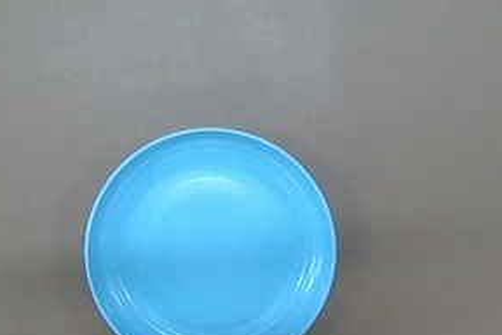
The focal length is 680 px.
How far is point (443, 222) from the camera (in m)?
0.556
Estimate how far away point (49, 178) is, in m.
0.544
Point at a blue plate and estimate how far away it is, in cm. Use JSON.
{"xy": [210, 246], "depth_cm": 54.9}
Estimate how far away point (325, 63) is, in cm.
53.4
